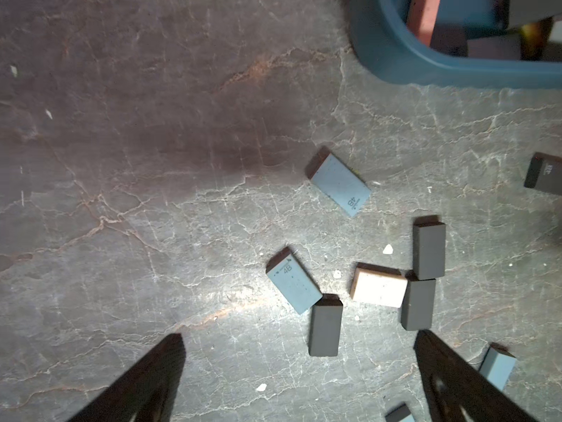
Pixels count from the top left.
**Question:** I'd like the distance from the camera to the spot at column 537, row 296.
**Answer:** ~21.5 cm

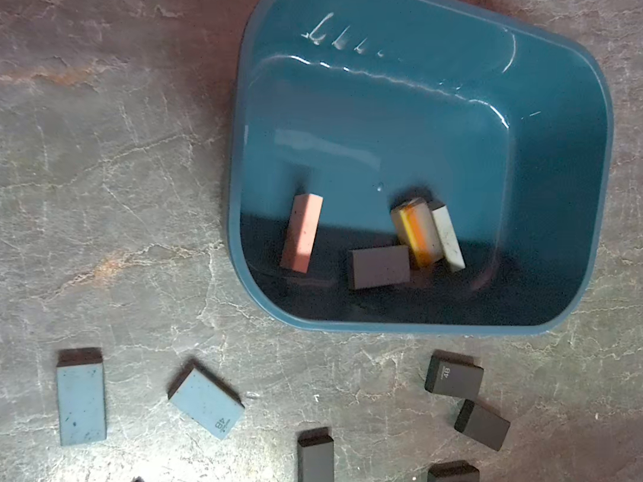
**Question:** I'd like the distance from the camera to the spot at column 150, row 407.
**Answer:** ~22.7 cm

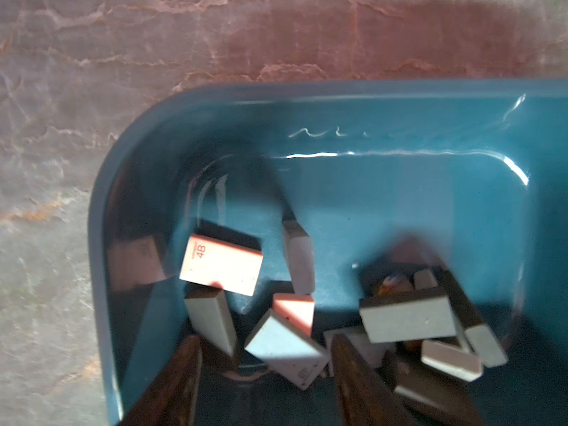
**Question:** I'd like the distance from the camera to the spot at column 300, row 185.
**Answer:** ~14.6 cm

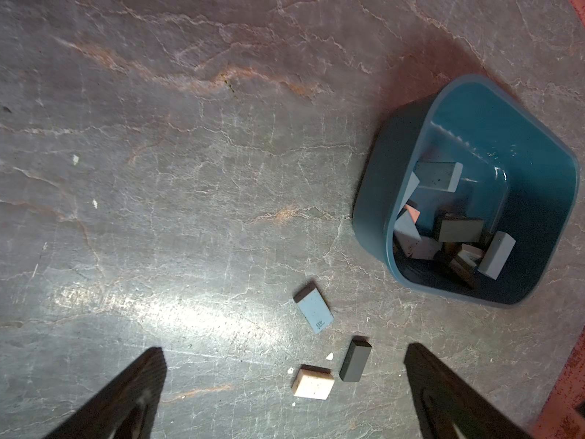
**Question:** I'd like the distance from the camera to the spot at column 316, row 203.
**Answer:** ~23.5 cm

